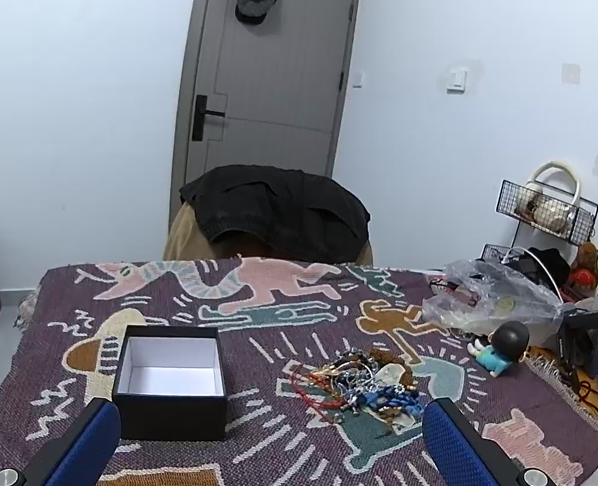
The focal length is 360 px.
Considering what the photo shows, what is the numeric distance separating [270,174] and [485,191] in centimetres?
72.4

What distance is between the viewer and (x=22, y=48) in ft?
3.817

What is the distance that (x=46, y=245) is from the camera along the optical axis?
1538 mm

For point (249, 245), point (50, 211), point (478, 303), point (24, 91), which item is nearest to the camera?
point (478, 303)

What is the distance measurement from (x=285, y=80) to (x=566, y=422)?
6.028 feet

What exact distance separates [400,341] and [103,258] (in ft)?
5.445

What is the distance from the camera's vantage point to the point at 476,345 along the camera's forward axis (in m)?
0.544

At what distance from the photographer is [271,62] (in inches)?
67.35

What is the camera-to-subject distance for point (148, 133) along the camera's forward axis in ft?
5.256

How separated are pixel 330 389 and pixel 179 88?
162.4cm

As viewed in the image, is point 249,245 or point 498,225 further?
point 498,225

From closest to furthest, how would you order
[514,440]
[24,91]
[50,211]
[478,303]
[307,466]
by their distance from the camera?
[307,466], [514,440], [478,303], [24,91], [50,211]

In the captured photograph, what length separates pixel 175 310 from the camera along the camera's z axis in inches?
20.19

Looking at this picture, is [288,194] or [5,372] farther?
[5,372]

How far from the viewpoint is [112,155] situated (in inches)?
61.40

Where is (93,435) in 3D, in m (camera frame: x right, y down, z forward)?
(-0.057, 0.052, 0.078)

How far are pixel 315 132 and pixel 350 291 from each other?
4.767 ft

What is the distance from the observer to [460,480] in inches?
3.01

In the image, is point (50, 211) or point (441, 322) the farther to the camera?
point (50, 211)

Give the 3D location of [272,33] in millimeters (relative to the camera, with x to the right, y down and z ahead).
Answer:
(-114, -1093, 1652)

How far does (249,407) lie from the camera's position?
0.354 metres

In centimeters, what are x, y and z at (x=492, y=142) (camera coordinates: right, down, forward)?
(65.3, -35.7, 106.9)

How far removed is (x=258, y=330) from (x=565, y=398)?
0.513 metres
